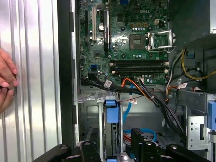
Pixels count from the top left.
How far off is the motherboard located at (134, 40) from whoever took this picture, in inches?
Estimated at 14.6 inches.
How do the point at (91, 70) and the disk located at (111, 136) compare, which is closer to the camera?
That would be the disk located at (111, 136).
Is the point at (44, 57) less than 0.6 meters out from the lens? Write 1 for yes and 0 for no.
1
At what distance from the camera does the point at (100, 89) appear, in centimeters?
Depth: 37.9 centimeters.
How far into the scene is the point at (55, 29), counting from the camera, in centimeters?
Roughly 38.5 centimeters from the viewpoint.
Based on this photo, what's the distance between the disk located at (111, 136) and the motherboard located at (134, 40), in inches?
Somewhere around 10.2 inches.
